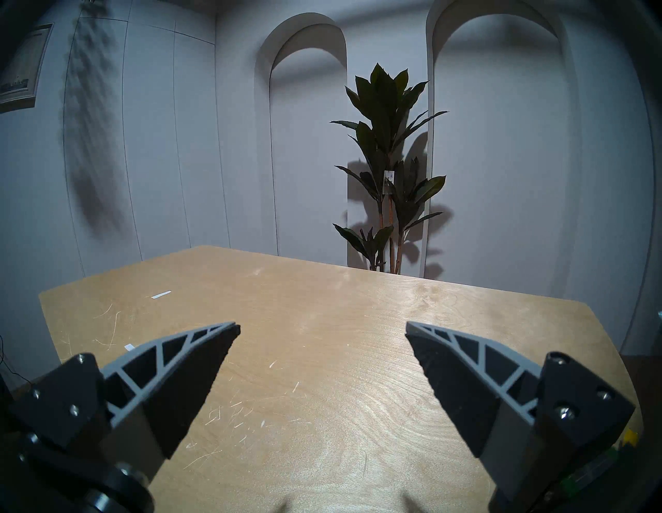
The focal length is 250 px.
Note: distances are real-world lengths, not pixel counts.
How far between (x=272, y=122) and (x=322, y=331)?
210.0 cm

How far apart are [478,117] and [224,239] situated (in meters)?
2.170

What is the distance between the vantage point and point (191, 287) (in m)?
0.580

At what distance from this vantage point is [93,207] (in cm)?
133.8

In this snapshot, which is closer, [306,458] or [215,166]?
[306,458]

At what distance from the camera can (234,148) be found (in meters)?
2.037

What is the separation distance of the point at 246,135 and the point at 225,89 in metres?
0.466

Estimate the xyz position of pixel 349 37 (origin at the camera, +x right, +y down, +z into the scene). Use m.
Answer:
(0.151, -1.347, 1.385)

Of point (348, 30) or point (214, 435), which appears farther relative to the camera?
point (348, 30)

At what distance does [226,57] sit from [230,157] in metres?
0.837

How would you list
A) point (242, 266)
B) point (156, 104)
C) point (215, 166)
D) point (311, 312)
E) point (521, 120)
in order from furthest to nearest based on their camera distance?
1. point (215, 166)
2. point (156, 104)
3. point (521, 120)
4. point (242, 266)
5. point (311, 312)

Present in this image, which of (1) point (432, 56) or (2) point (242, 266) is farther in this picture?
(1) point (432, 56)

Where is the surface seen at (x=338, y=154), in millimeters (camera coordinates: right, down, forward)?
(95, -736, 1814)

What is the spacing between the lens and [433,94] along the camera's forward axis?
4.519ft

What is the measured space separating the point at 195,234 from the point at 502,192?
7.281ft

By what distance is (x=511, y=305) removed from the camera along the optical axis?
0.435m

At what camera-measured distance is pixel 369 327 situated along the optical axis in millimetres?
397

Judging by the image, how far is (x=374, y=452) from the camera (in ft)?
0.660

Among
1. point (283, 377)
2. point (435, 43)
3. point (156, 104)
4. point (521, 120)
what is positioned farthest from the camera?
point (156, 104)

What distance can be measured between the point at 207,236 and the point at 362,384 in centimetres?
215.5

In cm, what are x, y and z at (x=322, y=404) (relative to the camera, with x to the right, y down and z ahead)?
(-0.3, 16.0, 25.8)

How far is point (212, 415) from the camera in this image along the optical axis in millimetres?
240

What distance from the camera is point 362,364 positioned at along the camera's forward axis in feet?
1.040
